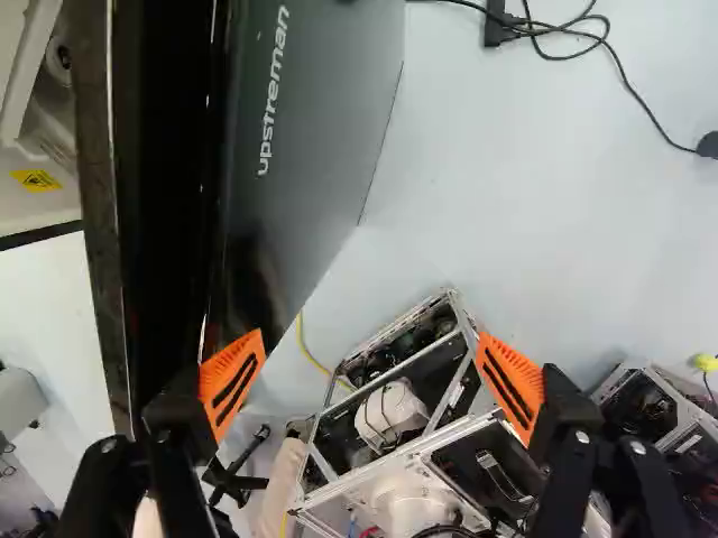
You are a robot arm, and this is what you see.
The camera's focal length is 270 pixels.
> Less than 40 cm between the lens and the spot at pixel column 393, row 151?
no
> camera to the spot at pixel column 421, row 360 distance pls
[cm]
~69.9 cm
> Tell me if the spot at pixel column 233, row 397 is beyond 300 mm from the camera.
no
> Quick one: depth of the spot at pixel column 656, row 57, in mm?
~653 mm
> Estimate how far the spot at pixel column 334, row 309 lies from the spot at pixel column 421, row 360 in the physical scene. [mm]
~436 mm
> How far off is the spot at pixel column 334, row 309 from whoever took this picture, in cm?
~103.1 cm
